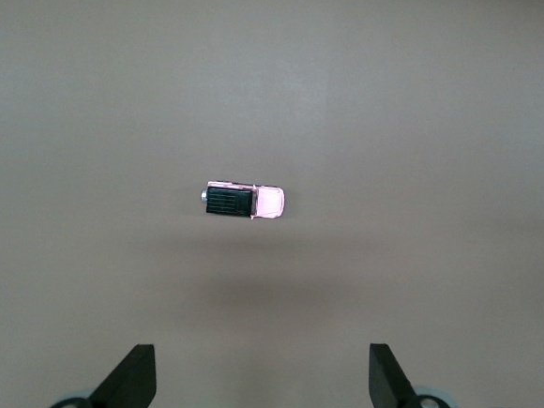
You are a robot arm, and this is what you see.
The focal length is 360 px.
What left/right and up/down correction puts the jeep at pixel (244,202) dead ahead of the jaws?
5.6 centimeters to the left, 4.2 centimeters up
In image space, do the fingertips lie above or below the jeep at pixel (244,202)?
below
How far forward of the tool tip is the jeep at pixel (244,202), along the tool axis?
41.3 centimeters
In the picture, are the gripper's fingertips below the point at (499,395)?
no
